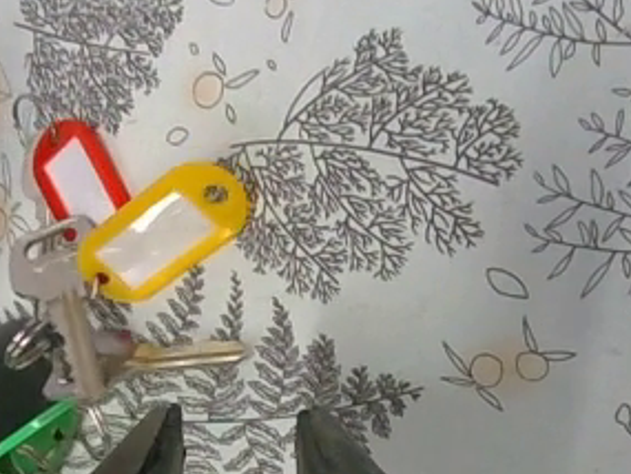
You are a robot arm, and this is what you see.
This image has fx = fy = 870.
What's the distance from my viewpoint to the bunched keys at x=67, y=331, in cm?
Roughly 21.9 cm.
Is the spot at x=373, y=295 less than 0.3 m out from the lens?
yes
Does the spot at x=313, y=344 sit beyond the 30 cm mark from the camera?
no
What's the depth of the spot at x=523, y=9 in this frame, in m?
Around 0.178 m.
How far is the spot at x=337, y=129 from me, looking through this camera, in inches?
I'd estimate 7.7 in.
